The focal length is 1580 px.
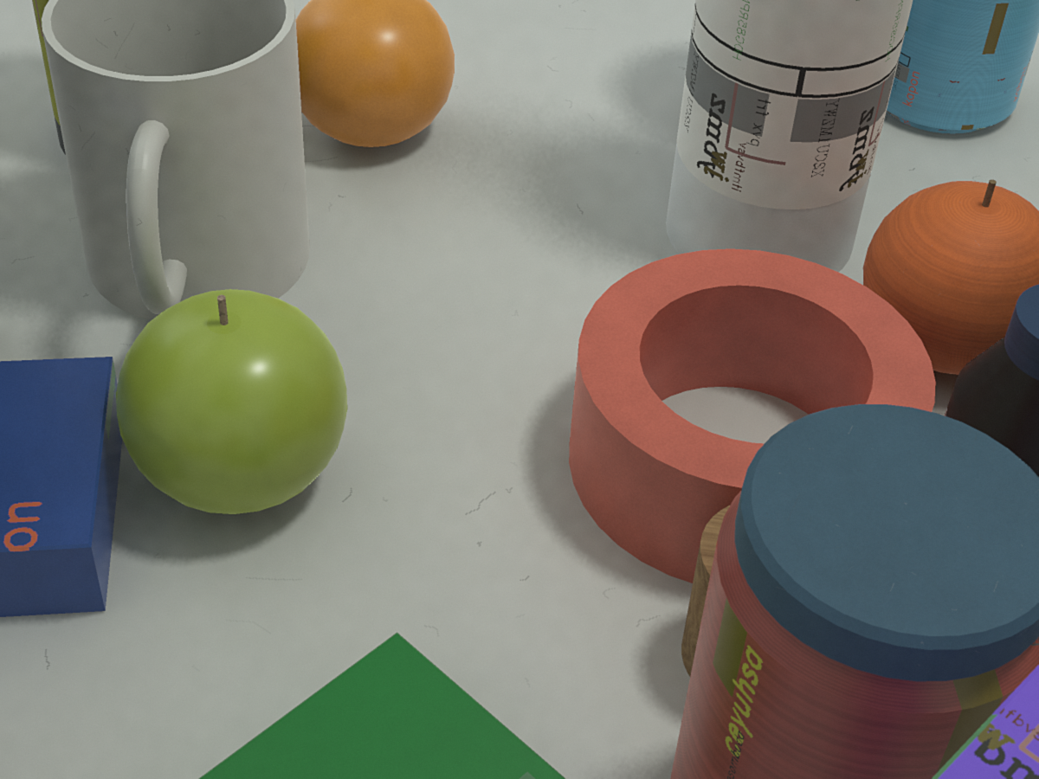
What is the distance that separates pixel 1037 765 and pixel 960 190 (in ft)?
1.180

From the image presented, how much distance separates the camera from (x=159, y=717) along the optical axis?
1.516 feet

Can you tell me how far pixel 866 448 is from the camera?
14.41 inches

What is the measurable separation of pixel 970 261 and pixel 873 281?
0.124 feet

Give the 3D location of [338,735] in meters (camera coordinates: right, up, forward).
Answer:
(-0.049, -0.094, 0.428)

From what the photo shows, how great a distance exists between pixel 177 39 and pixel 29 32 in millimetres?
165

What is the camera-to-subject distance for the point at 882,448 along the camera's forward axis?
36.6 centimetres

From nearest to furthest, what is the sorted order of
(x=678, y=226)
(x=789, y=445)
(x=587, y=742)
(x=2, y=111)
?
1. (x=789, y=445)
2. (x=587, y=742)
3. (x=678, y=226)
4. (x=2, y=111)

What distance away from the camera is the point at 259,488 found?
19.23 inches

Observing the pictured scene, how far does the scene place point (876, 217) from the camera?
65.3cm

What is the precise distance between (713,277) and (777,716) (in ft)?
0.720

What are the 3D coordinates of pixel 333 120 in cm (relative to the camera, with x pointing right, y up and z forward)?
(-7.5, 10.9, 64.3)

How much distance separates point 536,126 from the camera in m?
0.690

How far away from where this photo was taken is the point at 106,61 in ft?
1.925

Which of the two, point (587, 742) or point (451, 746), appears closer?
point (451, 746)

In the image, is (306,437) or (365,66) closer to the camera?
(306,437)

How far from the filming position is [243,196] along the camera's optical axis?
55.7cm

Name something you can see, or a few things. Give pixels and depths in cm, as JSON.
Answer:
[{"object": "jar", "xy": [864, 601], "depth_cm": 33.3}]
